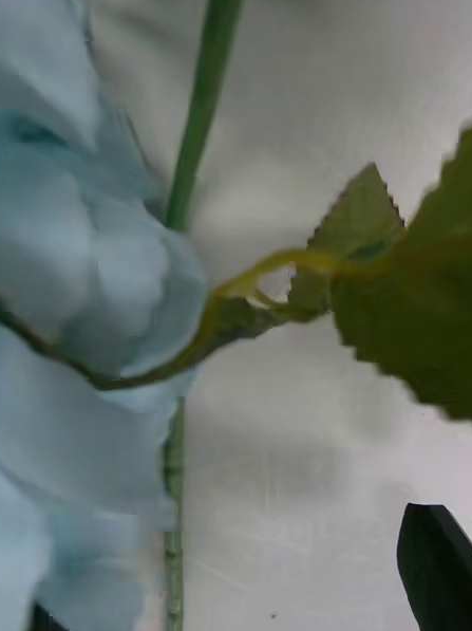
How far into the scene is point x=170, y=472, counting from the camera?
11.8 cm

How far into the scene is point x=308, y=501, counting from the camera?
12.2 cm

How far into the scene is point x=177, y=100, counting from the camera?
8.5 cm

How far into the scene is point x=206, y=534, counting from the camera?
12.6 cm

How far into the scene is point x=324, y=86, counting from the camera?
8.5 cm

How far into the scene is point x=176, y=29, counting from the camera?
8.1 cm

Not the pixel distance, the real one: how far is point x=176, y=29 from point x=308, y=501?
12.4 cm

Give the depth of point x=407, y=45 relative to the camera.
8.2 cm

